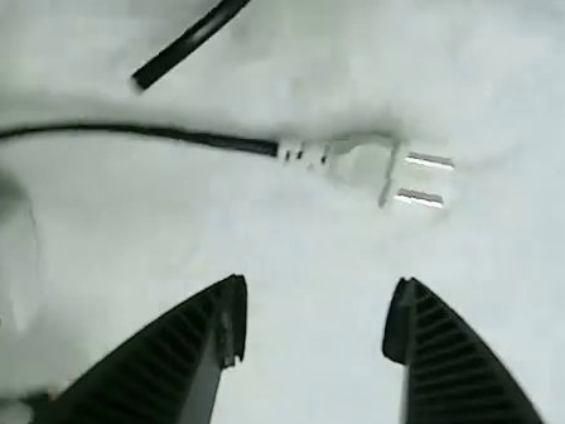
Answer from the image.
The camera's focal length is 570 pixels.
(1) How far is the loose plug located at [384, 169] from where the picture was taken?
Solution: 18.1 centimeters.
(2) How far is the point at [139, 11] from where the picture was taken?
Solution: 16.2 centimeters.
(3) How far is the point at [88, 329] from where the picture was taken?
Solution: 21.1 centimeters.
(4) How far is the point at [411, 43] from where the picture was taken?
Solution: 16.5 centimeters.
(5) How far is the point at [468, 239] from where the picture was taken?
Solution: 19.1 centimeters.
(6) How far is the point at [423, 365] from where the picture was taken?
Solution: 9.9 centimeters.
